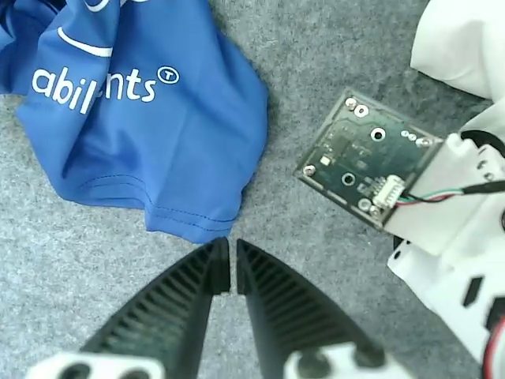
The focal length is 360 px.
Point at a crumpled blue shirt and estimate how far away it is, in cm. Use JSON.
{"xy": [151, 118], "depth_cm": 19.6}
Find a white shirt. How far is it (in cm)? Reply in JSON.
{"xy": [465, 39], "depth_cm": 18.4}
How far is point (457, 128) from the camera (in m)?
0.23
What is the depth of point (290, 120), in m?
0.23
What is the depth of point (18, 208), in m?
0.25
